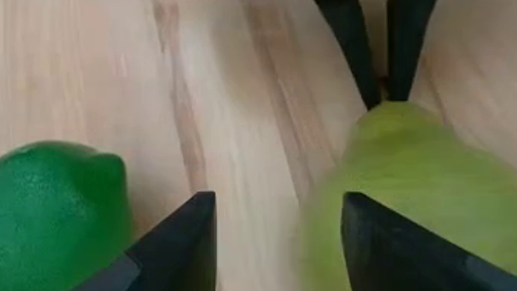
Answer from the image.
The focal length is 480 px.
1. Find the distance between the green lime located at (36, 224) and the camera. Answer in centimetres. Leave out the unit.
16.9
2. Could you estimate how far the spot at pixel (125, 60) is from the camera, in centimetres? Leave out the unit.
25.4
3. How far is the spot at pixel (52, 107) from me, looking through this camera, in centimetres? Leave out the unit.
25.3
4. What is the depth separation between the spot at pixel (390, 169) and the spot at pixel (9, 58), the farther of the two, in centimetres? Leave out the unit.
10.9
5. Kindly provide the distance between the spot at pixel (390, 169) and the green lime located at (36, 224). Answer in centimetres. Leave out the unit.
12.5
